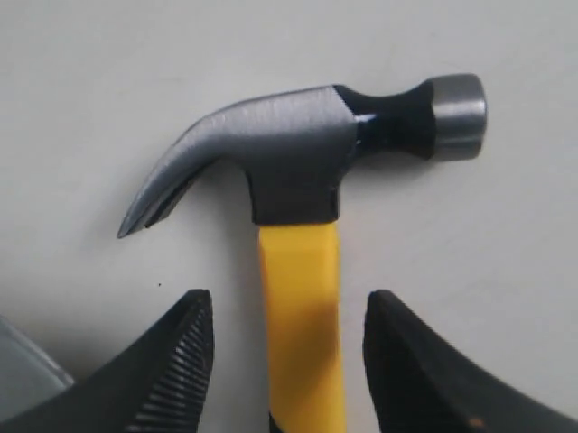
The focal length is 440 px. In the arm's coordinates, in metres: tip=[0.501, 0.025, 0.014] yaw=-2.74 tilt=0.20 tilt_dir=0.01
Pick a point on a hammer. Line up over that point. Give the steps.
Hammer: at (295, 142)
Spot straight below the gripper: (295, 289)
Offset right in the image ≈ -0.001 m
Offset up in the image ≈ 0.046 m
Image right, in the arm's axes = (cos(yaw), sin(yaw)) = (cos(-2.74), sin(-2.74)) = (-0.920, -0.391)
Image up, in the arm's axes = (-sin(yaw), cos(yaw)) = (0.391, -0.920)
Move = offset right * image right + offset up * image up = -0.001 * (-0.920, -0.391) + 0.046 * (0.391, -0.920) = (0.019, -0.042) m
New position = tip + move = (0.501, 0.025) + (0.019, -0.042) = (0.520, -0.017) m
Length of the move = sqrt(0.019^2 + (-0.042)^2) = 0.046 m
Lined up to begin with (within 0.02 m)? 0.046 >= 0.02, so no
